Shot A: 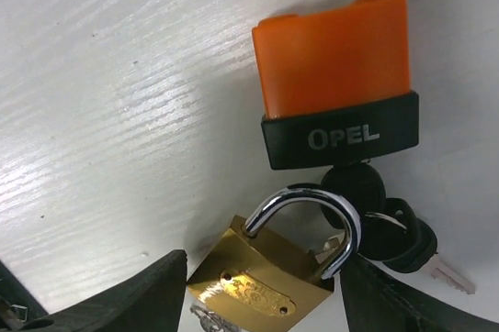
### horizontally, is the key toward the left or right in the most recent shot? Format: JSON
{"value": "right"}

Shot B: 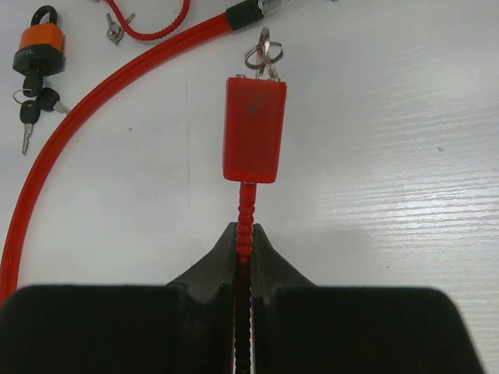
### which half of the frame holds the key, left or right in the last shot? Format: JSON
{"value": "left"}

